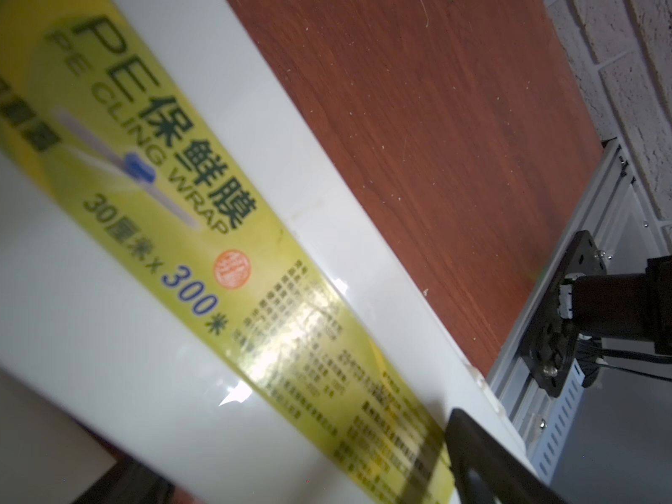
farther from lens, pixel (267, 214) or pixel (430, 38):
Pixel (430, 38).
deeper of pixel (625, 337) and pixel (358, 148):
Pixel (625, 337).
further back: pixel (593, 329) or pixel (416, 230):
Pixel (593, 329).
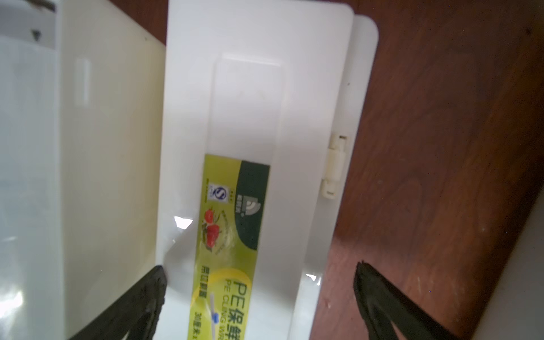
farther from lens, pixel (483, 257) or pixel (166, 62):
Pixel (483, 257).
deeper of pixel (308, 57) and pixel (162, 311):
Pixel (162, 311).
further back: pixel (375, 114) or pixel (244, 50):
Pixel (375, 114).
